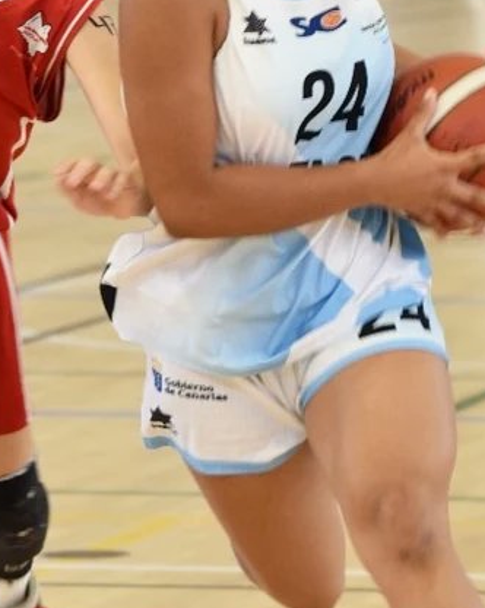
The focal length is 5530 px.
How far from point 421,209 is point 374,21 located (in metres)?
0.45

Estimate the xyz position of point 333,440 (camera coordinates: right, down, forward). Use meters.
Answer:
(0.12, 0.18, 7.14)

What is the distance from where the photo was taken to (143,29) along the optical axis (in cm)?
725

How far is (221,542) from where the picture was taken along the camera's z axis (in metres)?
11.2

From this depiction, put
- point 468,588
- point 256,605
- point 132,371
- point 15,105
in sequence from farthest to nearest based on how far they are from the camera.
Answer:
point 132,371
point 256,605
point 15,105
point 468,588

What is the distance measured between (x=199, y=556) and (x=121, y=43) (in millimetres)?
3806

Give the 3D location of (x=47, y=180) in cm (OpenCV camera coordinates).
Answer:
(-76, -48, 2146)

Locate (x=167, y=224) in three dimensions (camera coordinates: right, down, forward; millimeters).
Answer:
(-100, -106, 7367)

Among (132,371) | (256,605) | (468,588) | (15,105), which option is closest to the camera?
(468,588)

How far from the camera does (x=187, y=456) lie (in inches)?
304

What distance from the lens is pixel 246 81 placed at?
7.31m

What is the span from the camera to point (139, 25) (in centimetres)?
725

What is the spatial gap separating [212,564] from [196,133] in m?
3.73

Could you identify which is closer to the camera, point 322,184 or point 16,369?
point 322,184

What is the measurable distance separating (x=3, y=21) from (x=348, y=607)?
7.26 feet

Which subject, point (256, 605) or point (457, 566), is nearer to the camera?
point (457, 566)

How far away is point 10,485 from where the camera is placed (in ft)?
28.7

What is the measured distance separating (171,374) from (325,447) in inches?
21.4

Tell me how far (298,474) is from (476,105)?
0.62 meters

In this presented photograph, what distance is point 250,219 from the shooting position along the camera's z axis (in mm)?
7237

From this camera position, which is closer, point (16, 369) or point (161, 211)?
point (161, 211)

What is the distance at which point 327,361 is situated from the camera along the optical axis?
23.8ft

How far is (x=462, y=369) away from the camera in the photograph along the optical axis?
47.6ft
